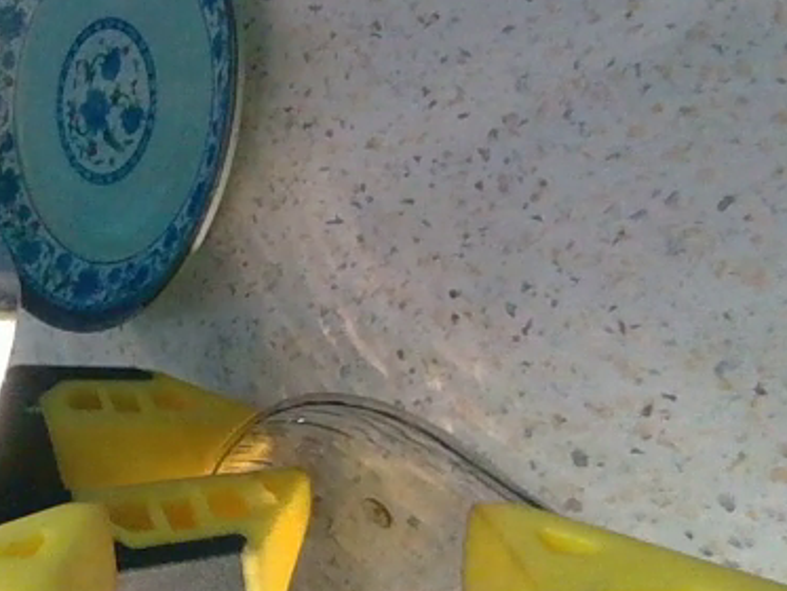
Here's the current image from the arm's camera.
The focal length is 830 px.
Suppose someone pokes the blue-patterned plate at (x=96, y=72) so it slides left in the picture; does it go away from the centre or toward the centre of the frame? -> away from the centre
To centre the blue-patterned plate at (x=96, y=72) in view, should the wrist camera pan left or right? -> left
